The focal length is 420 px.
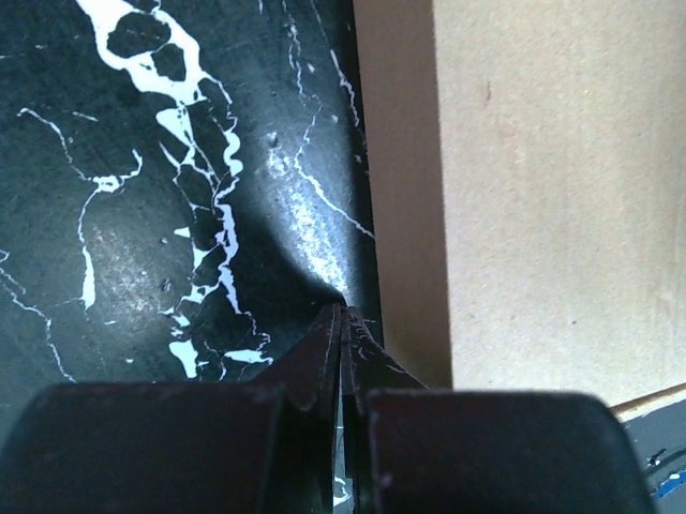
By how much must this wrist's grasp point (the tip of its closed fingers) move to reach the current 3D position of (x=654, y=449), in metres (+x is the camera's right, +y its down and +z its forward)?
(0.165, 0.080, 0.069)

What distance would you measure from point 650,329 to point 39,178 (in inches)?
7.40

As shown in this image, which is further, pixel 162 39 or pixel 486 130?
pixel 162 39

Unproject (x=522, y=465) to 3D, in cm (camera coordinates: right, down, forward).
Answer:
(1.3, 1.5, 3.1)

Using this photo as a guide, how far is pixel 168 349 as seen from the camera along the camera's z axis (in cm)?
13.9

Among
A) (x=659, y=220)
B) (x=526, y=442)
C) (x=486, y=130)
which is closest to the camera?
(x=526, y=442)

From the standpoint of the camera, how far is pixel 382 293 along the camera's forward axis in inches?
5.89

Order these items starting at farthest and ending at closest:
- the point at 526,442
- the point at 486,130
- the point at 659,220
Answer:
1. the point at 659,220
2. the point at 486,130
3. the point at 526,442

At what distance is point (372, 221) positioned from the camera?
0.491 feet

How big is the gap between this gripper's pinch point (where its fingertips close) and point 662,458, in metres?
0.206

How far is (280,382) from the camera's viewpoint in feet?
0.263

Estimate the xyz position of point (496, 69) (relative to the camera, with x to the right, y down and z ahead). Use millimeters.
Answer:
(36, -45, 97)

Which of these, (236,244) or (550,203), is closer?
(550,203)

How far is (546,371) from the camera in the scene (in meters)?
0.119

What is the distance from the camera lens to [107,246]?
0.128m

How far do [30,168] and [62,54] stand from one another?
0.033 metres

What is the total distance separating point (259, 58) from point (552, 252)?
0.103 metres

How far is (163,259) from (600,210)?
0.426 ft

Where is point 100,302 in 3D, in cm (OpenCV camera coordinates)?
(-7.7, 1.3, 13.0)

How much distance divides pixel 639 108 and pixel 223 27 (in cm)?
11.9

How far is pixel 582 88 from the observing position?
0.341 feet

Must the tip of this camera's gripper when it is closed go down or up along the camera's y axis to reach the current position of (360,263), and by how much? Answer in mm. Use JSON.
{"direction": "up", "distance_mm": 18}

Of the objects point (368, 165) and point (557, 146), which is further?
point (368, 165)

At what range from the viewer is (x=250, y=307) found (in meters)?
0.144

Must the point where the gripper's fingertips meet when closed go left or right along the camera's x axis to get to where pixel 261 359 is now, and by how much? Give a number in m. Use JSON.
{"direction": "left", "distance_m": 0.028}

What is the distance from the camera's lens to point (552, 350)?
0.387ft

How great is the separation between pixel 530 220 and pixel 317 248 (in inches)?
2.73
